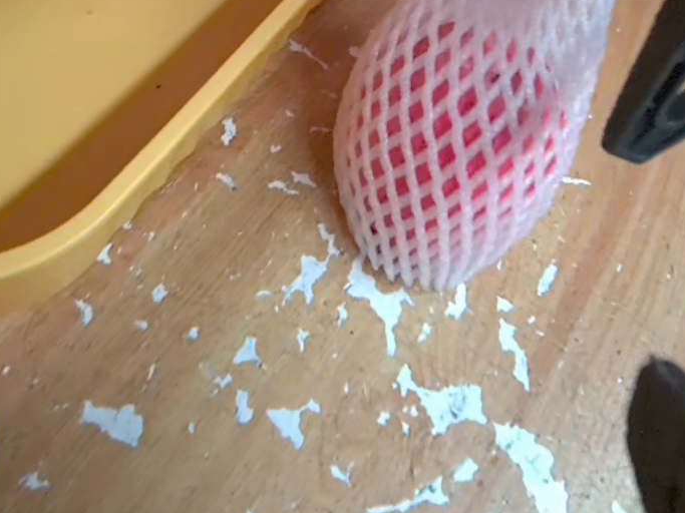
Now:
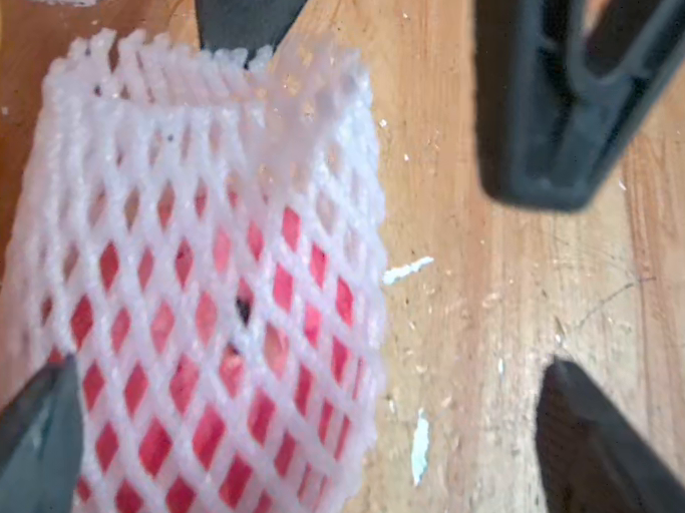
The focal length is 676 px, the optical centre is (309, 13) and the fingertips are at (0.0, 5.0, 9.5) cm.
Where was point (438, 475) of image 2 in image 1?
[554, 299]
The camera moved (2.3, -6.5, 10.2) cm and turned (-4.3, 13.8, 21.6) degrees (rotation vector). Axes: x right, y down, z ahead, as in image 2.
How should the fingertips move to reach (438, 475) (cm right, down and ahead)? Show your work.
In image 1: (554, 299)
Lens distortion: small
With the camera's turn undone = (554, 299) rotated by (4.3, -13.8, -21.6) degrees = (451, 154)
Shift in y = 154 - 475 = -321 px
Pixels from centre = 154 - 13 = 141 px
Depth = (focal length * move down - pixels from centre * move ahead) / shift = (676 * (-6.5) - 141 * 10.2) / (-321) = (-4394 - 1438.2) / (-321) = -5832.2 / (-321) = 18.2 cm
Right of the camera ≈ 3.5 cm
Down from the camera ≈ 11.7 cm
From the fingertips = (right, down, depth) - fingertips = (3.5, 11.7, 18.2) - (0.0, 5.0, 9.5) = (3.5, 6.7, 8.7) cm
Would the fingertips close on that exact spot? no
